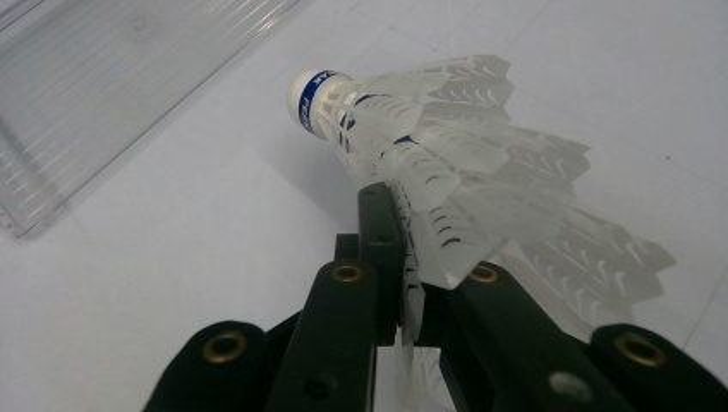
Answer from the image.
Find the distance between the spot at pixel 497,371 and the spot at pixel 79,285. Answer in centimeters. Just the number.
19.0
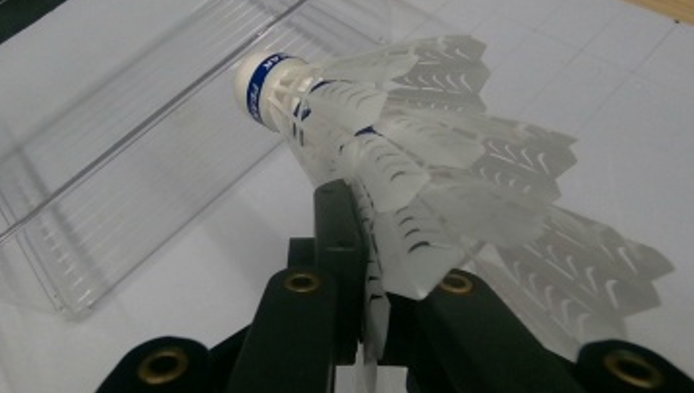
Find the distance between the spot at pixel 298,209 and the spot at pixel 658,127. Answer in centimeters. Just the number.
19.2
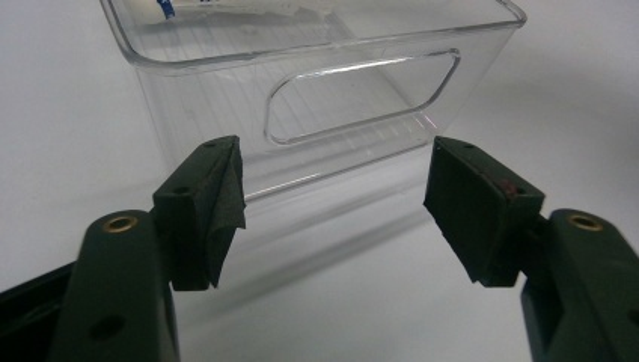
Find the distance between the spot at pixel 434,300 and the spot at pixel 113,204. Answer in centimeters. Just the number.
14.9
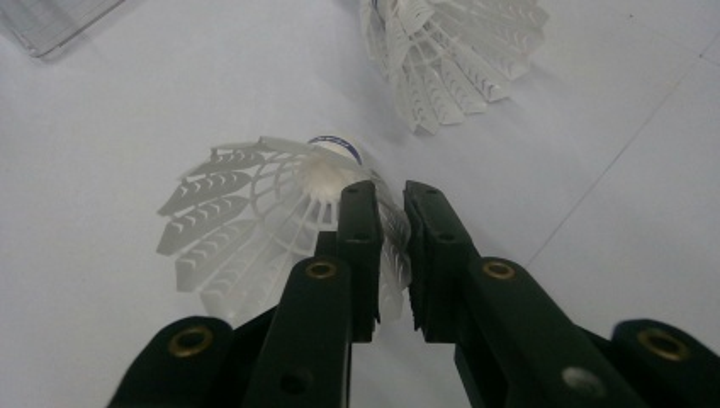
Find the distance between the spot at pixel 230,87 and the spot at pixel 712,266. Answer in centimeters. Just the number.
21.3
